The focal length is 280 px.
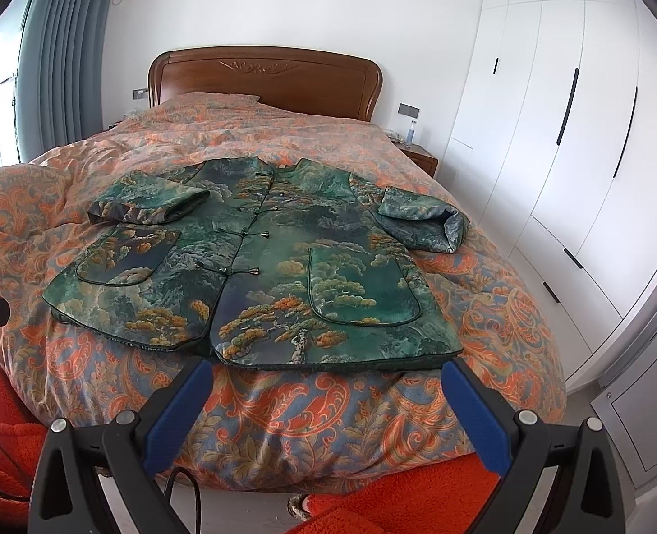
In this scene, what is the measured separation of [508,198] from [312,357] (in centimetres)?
181.8

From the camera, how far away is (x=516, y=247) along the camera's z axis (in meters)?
1.433

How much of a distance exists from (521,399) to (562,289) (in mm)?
1212

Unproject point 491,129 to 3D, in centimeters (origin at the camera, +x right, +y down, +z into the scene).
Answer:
(123.1, -104.7, 164.7)

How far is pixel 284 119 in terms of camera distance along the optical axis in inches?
56.63

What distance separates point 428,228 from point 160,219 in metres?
0.510

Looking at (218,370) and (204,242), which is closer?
(218,370)

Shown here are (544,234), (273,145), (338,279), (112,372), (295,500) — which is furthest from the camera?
(544,234)

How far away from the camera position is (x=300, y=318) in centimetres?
30.5

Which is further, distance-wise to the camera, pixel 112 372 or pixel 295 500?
pixel 295 500

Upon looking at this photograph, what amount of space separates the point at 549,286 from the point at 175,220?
5.289 ft

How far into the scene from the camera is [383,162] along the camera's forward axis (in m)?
0.943

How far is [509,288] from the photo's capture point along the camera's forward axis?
1.504 ft

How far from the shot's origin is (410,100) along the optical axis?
2012mm

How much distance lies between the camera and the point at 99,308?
24.7 centimetres

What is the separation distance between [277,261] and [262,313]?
0.096 m

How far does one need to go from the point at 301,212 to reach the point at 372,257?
170 mm

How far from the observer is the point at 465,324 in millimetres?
389

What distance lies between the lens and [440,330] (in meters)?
0.309

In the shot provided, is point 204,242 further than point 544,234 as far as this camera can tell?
No

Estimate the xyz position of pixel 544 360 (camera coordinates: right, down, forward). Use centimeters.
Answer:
(36.4, 15.3, 34.4)

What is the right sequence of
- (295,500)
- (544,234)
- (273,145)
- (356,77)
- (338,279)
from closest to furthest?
(338,279) < (295,500) < (273,145) < (544,234) < (356,77)

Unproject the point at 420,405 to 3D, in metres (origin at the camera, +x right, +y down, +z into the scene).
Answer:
(0.099, 0.147, 0.260)
